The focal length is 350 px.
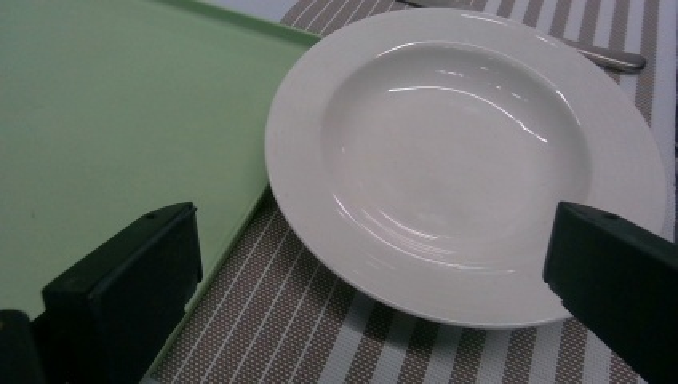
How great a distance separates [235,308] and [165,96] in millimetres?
166

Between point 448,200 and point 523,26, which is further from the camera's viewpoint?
point 523,26

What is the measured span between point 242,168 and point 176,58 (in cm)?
12.3

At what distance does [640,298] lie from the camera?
0.215 ft

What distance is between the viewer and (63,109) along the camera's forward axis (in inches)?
9.79

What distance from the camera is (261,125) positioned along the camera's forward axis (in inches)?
9.48

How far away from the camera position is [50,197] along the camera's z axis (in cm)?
21.5

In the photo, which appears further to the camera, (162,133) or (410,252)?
(162,133)

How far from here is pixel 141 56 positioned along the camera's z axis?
0.275 metres

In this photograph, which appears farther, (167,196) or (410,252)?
(167,196)

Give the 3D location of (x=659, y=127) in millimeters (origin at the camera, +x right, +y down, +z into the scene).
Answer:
(222, -45, 239)

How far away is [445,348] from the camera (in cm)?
17.2

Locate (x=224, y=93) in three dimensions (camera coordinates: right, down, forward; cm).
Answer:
(-8.4, -7.2, 25.5)

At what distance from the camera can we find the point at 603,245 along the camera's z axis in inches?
2.88

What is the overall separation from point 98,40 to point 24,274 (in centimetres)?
19.6

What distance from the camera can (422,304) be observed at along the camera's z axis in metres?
0.151
